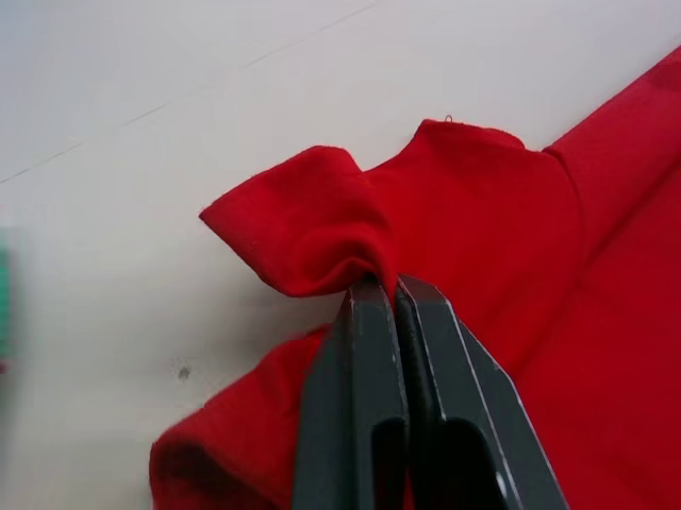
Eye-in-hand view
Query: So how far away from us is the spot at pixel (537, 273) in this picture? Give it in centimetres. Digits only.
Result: 12.1
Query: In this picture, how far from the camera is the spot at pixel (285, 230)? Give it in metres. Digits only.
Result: 0.102
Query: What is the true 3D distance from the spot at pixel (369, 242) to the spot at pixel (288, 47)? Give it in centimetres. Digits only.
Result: 19.5
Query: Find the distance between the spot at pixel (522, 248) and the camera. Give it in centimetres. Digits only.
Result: 12.5
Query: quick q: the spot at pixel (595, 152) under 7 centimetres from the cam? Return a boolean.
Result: False
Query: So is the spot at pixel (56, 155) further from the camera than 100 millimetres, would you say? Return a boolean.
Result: True
